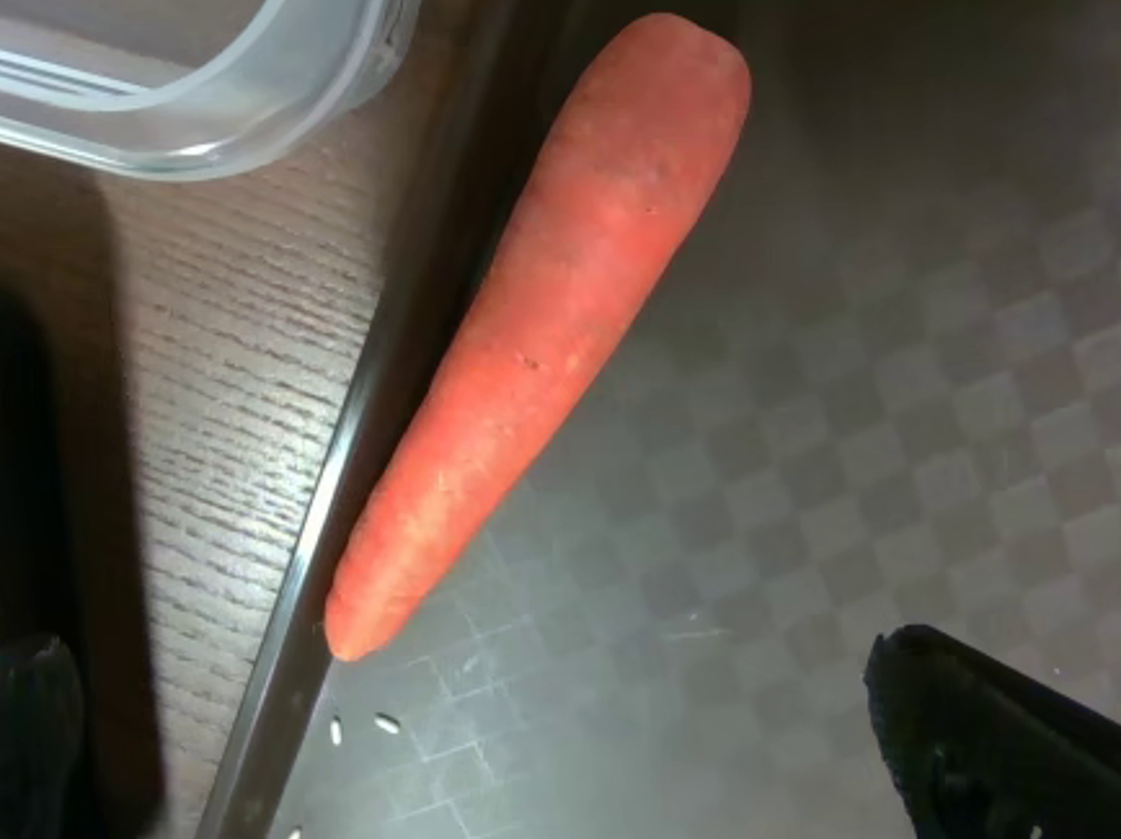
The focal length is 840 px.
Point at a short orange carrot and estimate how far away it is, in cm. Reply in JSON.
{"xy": [644, 132], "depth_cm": 13.5}
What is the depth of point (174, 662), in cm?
19.9
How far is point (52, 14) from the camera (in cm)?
16.4
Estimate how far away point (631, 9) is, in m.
0.158
